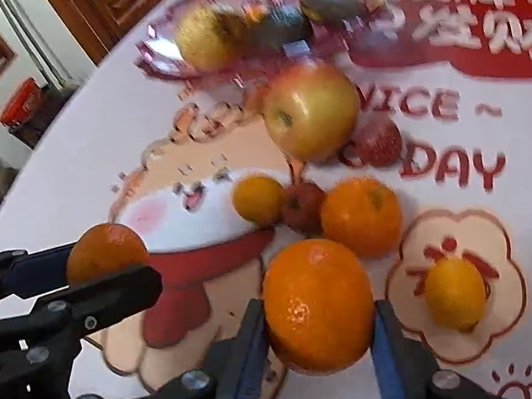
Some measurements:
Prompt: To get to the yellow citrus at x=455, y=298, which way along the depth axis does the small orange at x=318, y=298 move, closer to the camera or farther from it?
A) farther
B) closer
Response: A)

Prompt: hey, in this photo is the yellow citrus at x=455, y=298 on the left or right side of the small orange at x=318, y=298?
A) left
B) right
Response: B)

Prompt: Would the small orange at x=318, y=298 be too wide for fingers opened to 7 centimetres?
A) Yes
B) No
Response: B)

